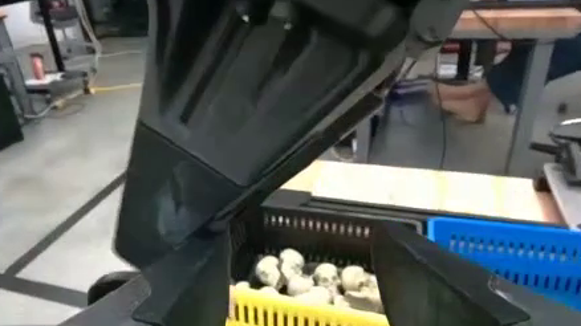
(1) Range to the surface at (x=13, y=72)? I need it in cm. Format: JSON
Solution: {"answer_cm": 283.0}
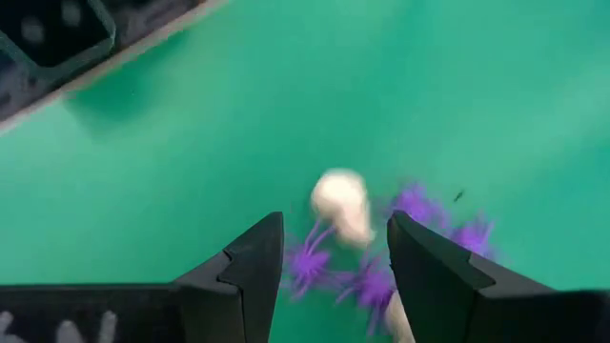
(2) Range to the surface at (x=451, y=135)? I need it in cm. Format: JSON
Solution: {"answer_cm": 16.8}
